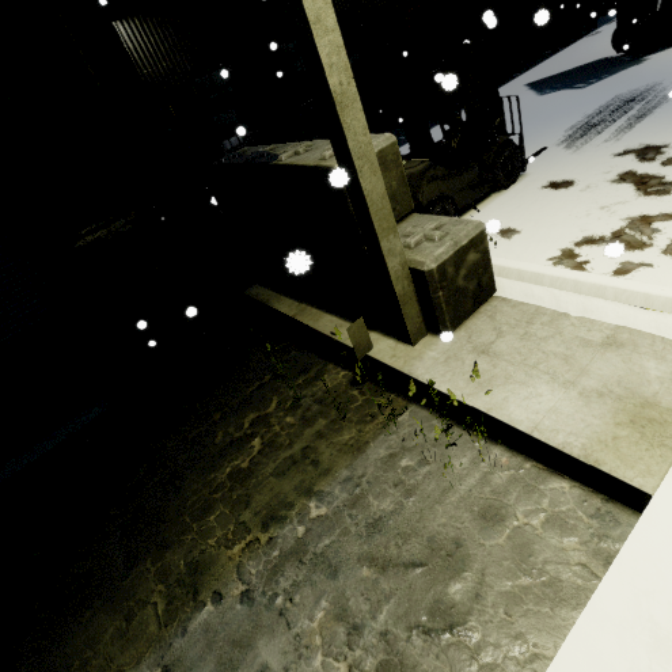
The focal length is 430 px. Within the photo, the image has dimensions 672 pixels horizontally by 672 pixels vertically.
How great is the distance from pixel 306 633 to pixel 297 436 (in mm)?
2054

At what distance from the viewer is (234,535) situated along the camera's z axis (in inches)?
170

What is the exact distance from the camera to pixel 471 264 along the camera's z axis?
4630mm

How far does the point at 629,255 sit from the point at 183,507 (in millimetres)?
5584

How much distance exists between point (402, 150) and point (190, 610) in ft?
34.5

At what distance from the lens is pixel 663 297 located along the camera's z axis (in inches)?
151

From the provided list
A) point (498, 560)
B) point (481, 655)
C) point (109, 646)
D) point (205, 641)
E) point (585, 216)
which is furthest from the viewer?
point (585, 216)

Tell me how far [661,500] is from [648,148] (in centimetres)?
616

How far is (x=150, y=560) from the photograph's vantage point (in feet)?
14.7

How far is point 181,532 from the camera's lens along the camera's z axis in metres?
4.62

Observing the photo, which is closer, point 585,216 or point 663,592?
point 663,592

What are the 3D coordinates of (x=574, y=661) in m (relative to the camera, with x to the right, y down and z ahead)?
(1.17, 1.58, 2.20)

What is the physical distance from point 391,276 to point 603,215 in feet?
10.5

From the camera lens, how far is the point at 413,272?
448 centimetres

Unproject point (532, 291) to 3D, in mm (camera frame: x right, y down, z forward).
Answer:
(2184, -503, 4750)

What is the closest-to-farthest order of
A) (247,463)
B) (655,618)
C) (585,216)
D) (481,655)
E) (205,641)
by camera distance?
(655,618), (481,655), (205,641), (247,463), (585,216)

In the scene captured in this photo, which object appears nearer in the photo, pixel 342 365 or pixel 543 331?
pixel 543 331

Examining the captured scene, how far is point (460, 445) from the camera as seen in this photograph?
4.12 m

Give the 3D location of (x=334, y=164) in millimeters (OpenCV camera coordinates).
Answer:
(-8, -1819, 4506)

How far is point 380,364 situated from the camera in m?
4.94

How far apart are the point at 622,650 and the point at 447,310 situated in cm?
304

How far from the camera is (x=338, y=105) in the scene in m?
3.44

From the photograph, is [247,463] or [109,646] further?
[247,463]
